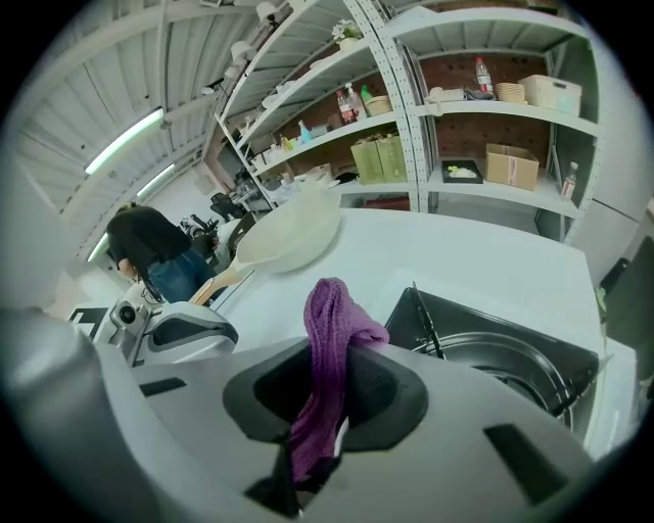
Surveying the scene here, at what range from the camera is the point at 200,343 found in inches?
3.72

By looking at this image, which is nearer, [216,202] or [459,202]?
[459,202]

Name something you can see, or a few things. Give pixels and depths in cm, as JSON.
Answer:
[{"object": "purple cloth", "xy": [329, 338], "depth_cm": 9.0}]

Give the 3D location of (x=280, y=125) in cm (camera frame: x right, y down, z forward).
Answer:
(-61.8, -179.2, 159.4)

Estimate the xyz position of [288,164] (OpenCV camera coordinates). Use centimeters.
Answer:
(-61.2, -152.0, 216.6)

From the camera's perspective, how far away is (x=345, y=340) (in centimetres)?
8.9

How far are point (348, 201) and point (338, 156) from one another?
1.973ft

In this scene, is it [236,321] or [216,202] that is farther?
[216,202]

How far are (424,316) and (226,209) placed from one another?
3776mm

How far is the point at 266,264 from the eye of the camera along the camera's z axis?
0.945 feet

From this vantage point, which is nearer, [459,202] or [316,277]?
[316,277]

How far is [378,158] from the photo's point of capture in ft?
2.80

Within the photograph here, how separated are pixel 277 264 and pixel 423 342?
26.6cm

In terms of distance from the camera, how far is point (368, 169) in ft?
3.11

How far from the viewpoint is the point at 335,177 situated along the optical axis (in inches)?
56.31

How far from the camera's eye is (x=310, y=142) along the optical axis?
3.304ft

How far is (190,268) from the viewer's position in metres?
0.73

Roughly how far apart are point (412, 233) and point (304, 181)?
140.0 cm
